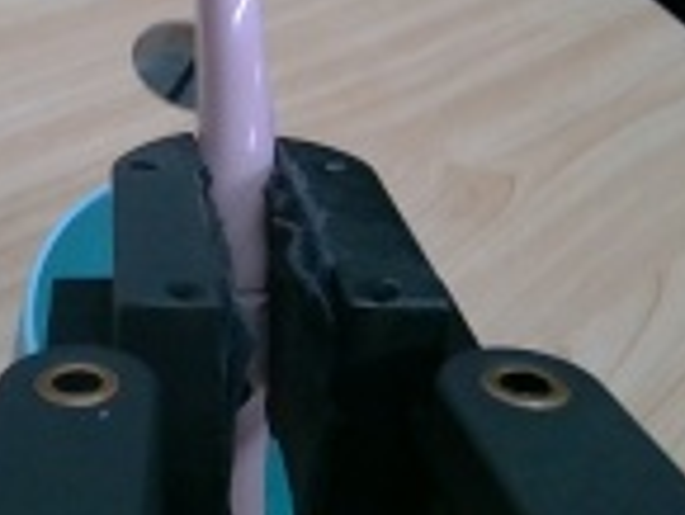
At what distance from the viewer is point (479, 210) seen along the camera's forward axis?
0.409 m

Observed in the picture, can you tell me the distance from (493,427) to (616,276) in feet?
1.162

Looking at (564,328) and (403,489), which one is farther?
(564,328)

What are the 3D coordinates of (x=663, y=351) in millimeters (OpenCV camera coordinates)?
(112, 33, 400)

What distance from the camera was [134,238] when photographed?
0.084 metres

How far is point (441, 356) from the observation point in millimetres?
81

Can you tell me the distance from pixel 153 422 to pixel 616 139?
1.388ft

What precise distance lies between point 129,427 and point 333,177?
0.038m

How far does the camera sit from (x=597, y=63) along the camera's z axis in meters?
0.497

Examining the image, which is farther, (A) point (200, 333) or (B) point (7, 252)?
(B) point (7, 252)

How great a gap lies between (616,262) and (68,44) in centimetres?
22.5

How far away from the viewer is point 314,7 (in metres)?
0.446

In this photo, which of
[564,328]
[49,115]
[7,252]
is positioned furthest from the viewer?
[564,328]

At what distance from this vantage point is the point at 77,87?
14.45 inches

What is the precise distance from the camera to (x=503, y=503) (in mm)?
67

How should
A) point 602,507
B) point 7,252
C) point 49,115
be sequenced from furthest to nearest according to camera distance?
point 49,115
point 7,252
point 602,507

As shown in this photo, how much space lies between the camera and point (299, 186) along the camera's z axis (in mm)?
96

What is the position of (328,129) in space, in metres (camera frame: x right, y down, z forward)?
(-0.007, -0.050, 0.404)

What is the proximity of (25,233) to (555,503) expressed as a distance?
27.9cm

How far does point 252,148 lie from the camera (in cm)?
9.9

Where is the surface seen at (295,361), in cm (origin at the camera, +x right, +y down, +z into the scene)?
(-0.4, 0.9, 9.0)

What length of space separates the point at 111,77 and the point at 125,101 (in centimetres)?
1.2

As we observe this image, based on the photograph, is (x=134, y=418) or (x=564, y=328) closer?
(x=134, y=418)
